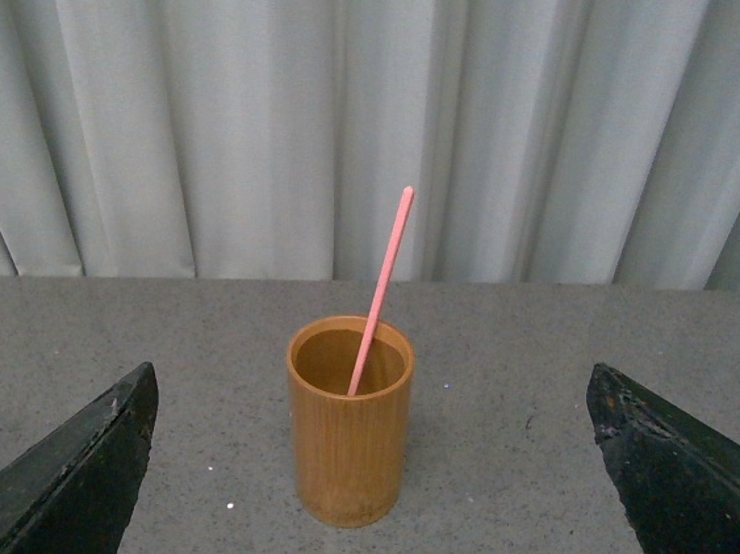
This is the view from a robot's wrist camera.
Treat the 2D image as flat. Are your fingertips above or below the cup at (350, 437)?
Above.

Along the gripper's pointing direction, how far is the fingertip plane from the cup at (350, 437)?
Around 148 millimetres.

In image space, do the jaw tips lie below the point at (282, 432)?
No.

